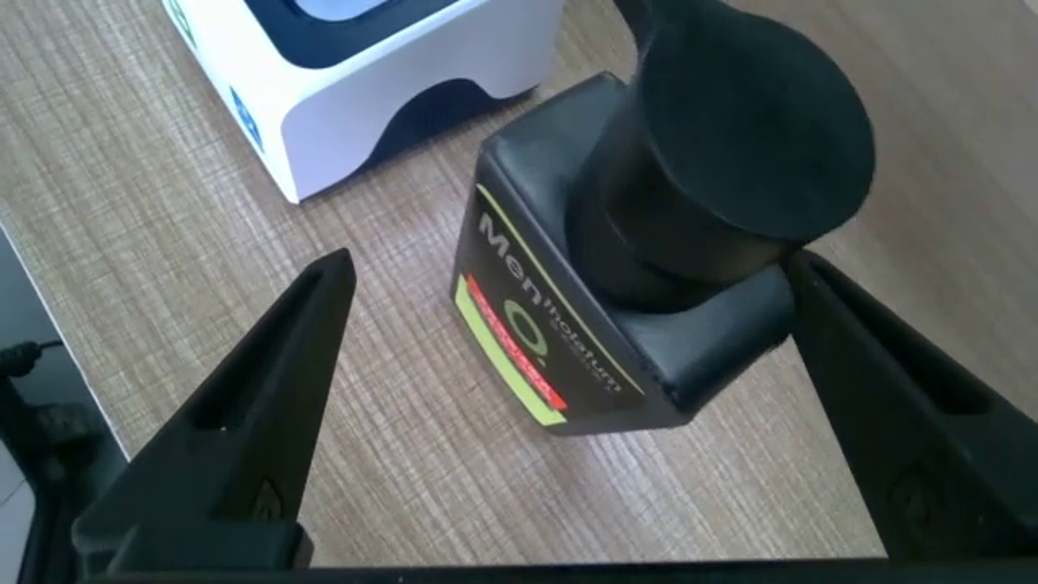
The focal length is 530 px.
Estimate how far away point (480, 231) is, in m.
0.120
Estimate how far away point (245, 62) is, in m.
0.148
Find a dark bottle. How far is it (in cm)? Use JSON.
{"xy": [672, 177], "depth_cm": 6.2}
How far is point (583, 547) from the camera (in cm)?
17.2
